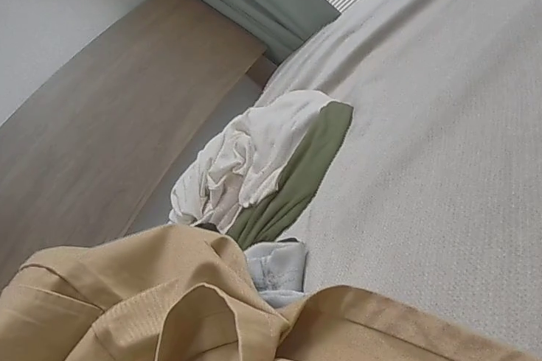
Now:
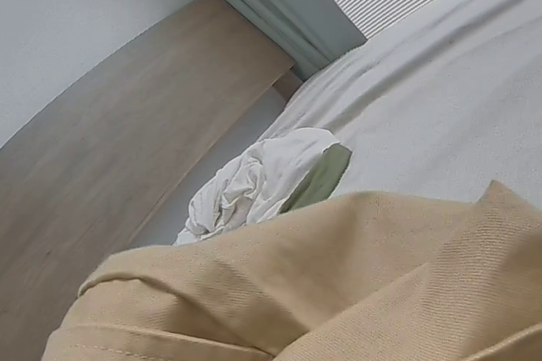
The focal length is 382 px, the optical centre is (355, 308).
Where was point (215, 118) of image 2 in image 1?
[190, 112]
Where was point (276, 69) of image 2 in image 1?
[247, 56]
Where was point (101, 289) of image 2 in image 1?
moved
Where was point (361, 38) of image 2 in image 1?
[335, 12]
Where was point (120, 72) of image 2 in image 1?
[84, 74]
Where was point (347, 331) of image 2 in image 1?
moved
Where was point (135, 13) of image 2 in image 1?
[94, 14]
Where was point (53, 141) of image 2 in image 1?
[20, 154]
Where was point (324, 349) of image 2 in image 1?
moved
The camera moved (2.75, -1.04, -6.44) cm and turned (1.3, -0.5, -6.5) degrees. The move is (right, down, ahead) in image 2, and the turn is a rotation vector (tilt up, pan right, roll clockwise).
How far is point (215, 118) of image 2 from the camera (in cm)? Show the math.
Match in image 1: (190, 112)
Lens distortion: too large to triangulate
Depth ≈ 98.5 cm
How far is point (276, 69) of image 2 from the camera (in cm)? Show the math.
Match in image 1: (247, 56)
Lens distortion: too large to triangulate
Depth ≈ 113.6 cm
